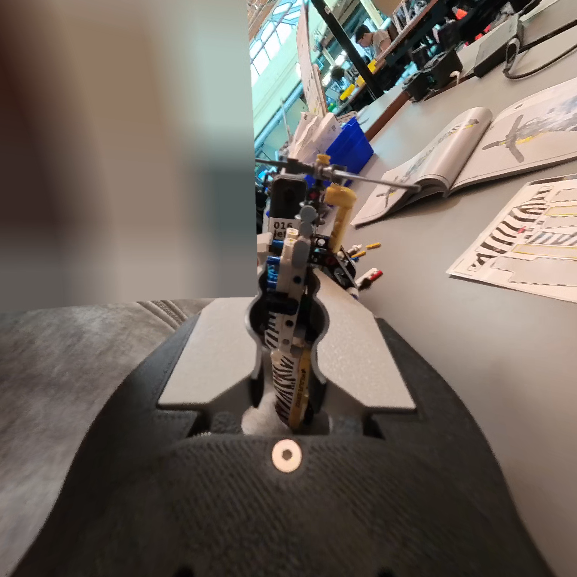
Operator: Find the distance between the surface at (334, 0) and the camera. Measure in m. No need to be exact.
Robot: 4.41 m
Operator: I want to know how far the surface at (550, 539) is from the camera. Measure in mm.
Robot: 94 mm
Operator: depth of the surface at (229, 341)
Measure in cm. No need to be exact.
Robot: 8 cm
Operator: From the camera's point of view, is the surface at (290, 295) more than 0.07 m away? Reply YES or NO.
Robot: YES
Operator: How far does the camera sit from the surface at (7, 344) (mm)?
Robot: 140 mm
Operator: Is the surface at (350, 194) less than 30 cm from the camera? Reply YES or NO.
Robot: YES
